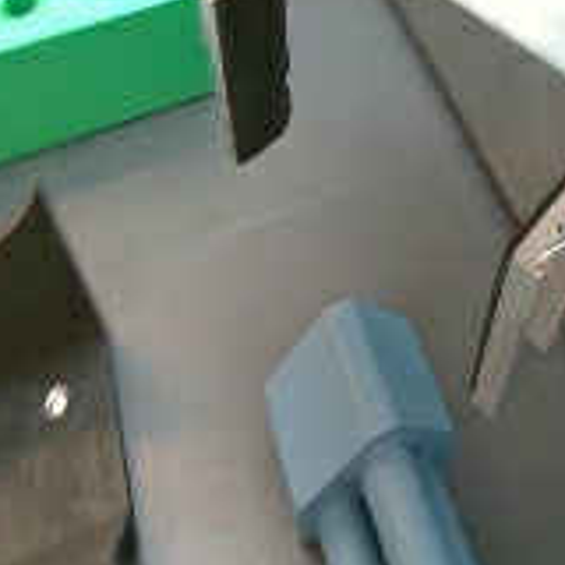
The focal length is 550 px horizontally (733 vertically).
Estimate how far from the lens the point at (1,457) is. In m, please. 0.240
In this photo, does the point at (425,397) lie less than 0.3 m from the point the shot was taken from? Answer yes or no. yes
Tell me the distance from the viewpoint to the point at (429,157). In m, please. 0.312
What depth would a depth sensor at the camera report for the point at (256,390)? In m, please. 0.252
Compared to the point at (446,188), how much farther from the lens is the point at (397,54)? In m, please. 0.058
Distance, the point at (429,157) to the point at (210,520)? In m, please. 0.191
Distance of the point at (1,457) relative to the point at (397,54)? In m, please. 0.280
